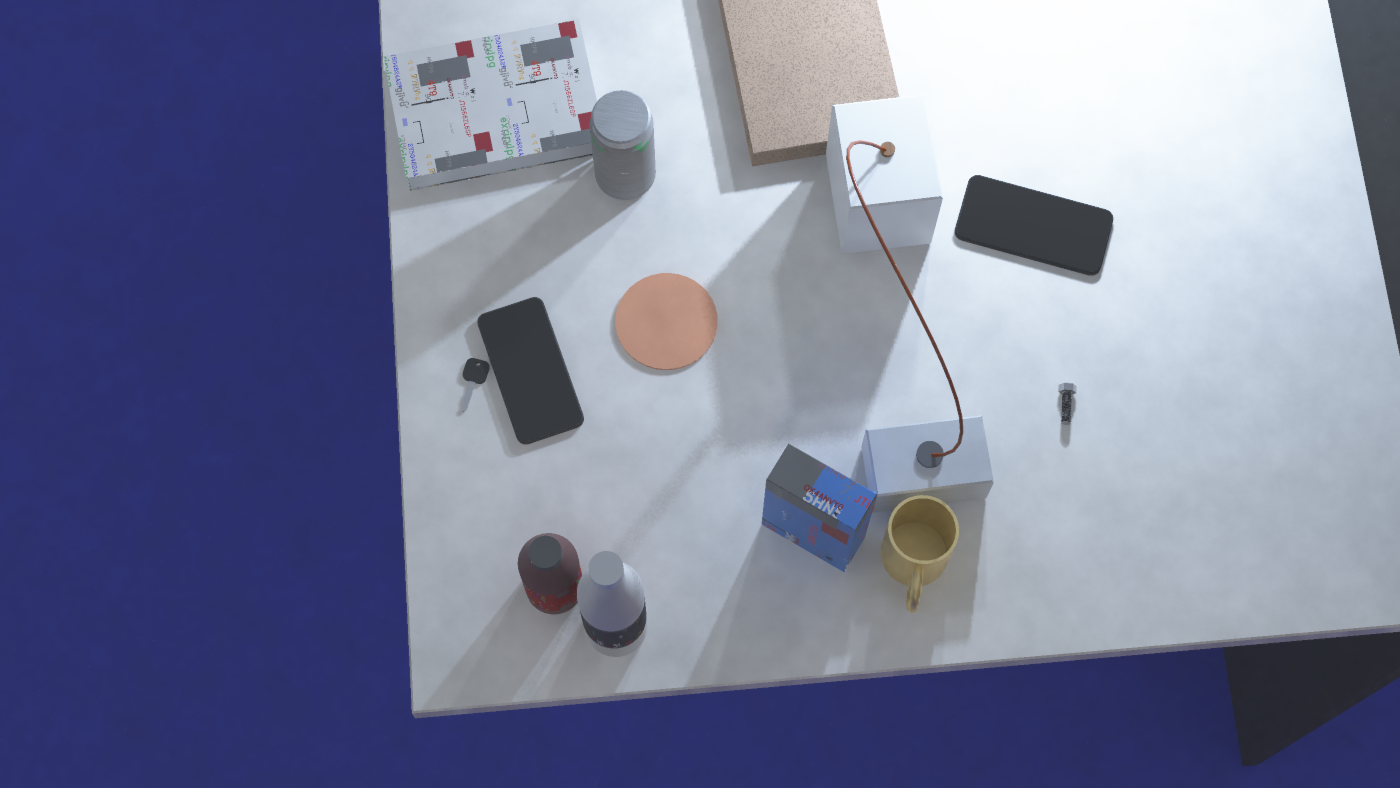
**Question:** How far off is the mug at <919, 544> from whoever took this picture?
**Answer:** about 2.07 m

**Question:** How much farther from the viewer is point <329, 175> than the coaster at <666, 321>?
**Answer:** about 0.98 m

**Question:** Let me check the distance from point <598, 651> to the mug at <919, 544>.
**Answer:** about 0.32 m

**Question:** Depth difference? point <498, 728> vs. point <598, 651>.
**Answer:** about 0.83 m

